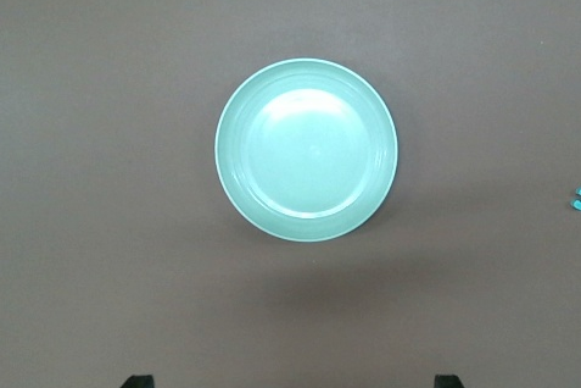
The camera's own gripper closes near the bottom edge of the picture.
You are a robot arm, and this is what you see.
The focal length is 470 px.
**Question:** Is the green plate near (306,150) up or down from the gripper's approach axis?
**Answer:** up

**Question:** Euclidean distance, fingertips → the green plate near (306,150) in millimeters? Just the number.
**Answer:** 382

